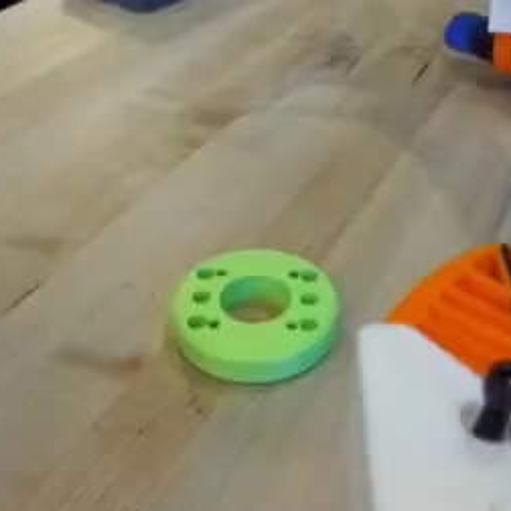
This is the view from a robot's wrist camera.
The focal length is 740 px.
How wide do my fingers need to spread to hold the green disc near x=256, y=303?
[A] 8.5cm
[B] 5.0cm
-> A
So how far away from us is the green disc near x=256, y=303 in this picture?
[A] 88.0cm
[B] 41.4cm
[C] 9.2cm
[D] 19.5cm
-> B
